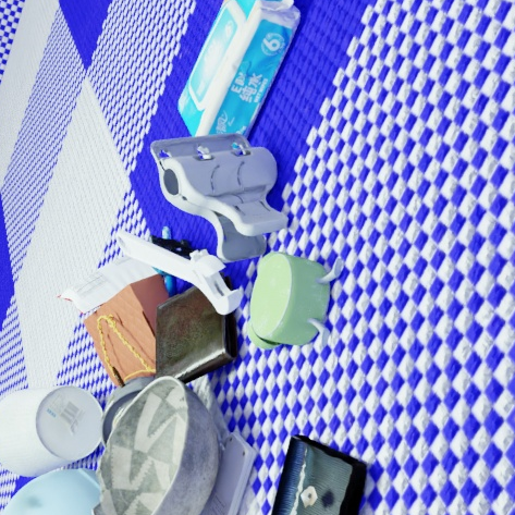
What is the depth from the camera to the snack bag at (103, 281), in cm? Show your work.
Edges: (60, 297), (157, 272)
Real size parallel to the image plane ≈ 13.5 cm
Size in the image = √((157 − 60)² + (297 − 272)²) = 100 px
Focal length ≈ 1000 px
Distance from the camera = focal length × real size / size in the image = 1000 × 13.5 / 100 = 135.0 cm
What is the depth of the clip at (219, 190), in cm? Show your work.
Edges: (158, 179), (276, 179)
Real size parallel to the image plane ≈ 12.1 cm
Size in the image = 276 − 158 = 118 px
Distance from the camera = focal length × real size / size in the image = 1000 × 12.1 / 118 = 102.5 cm
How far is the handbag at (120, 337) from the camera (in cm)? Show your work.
Edges: (126, 286), (125, 382)
Real size parallel to the image plane ≈ 12.0 cm
Size in the image = √((126 − 125)² + (382 − 286)²) = 96 px
Distance from the camera = focal length × real size / size in the image = 1000 × 12.0 / 96 = 125.0 cm
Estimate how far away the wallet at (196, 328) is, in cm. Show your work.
Edges: (191, 287), (191, 380)
Real size parallel to the image plane ≈ 10.2 cm
Size in the image = 380 − 287 = 93 px
Distance from the camera = focal length × real size / size in the image = 1000 × 10.2 / 93 = 109.7 cm
